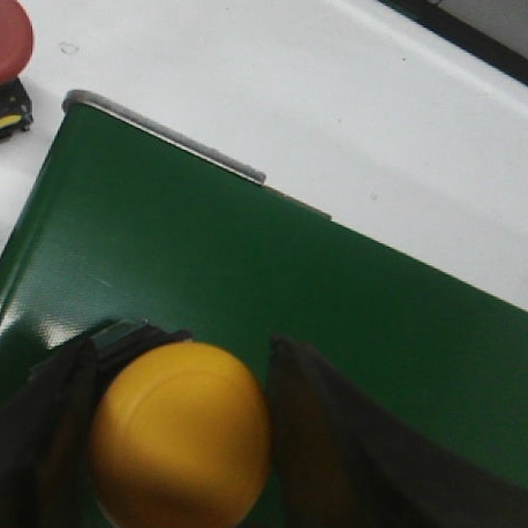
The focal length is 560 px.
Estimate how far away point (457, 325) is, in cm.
23.7
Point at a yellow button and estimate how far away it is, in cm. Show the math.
Pixel: (181, 437)
Edge pixels: (90, 446), (270, 446)
Span in the image = 270 - 90 = 180 px
Actual span: about 3.6 cm
Distance from the camera = focal length * actual span / span in the image = 560 * 3.6 / 180 = 11.2 cm
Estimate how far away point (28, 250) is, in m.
0.194
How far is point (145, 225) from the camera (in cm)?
20.6
